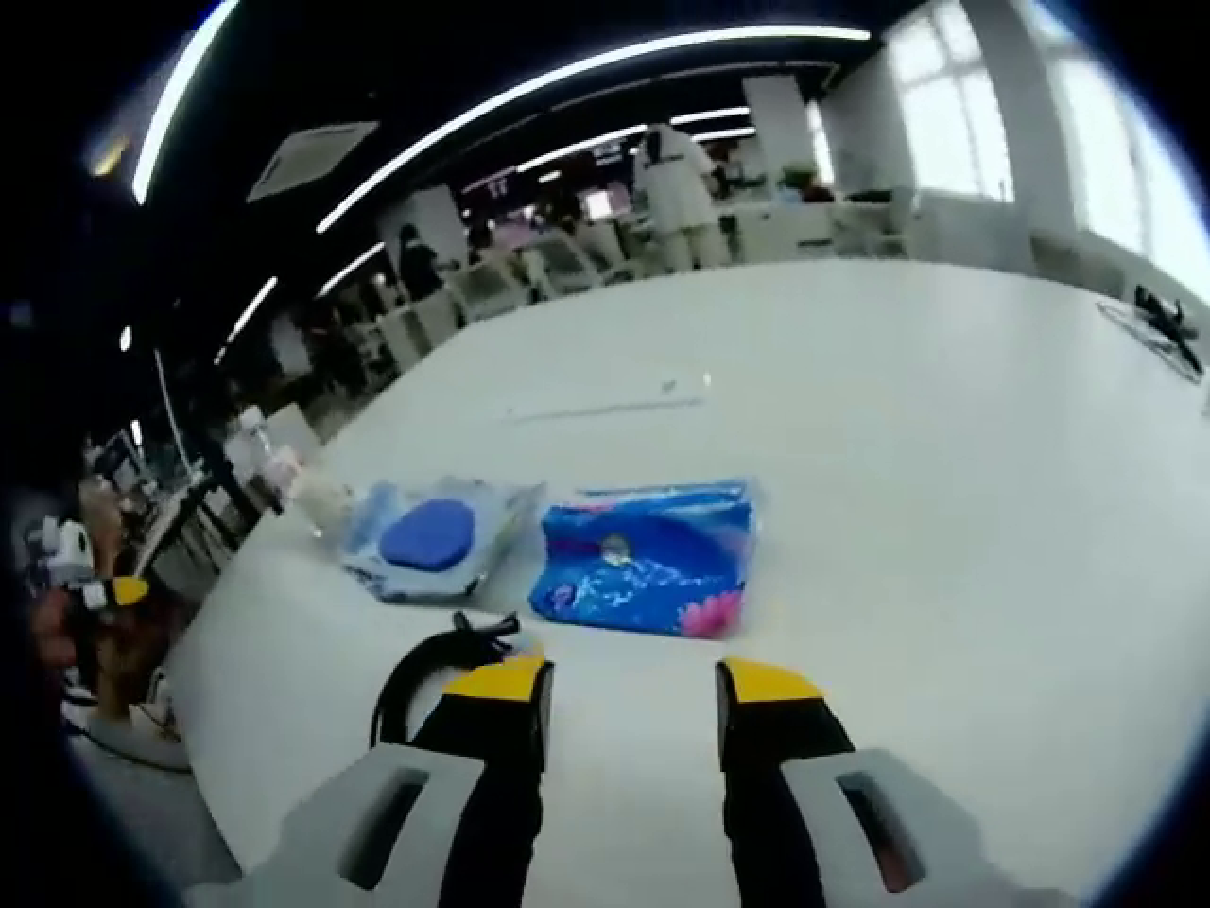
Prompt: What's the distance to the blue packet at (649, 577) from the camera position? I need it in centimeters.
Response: 21.8 cm

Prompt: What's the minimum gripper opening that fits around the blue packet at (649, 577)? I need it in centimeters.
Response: 8.2 cm

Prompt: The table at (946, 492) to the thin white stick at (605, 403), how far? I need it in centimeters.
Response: 32.7 cm

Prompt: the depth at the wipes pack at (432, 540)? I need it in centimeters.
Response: 29.6 cm

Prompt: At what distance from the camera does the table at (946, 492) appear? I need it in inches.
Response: 8.1 in

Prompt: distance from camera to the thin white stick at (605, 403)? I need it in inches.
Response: 16.4 in

